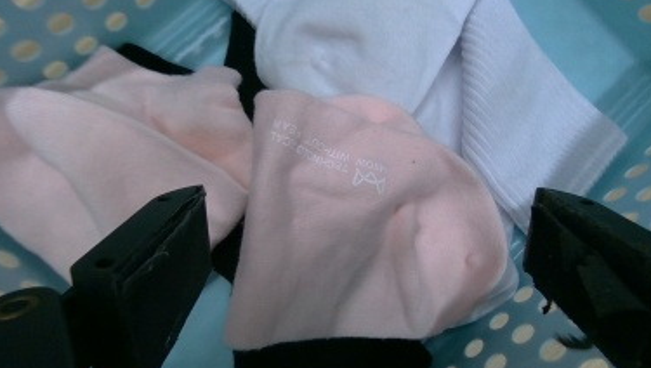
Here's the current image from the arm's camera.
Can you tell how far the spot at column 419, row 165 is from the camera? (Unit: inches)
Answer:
5.3 in.
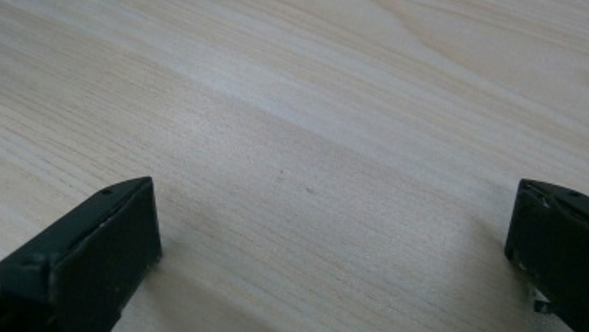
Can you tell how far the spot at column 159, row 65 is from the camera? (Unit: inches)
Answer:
6.5 in.
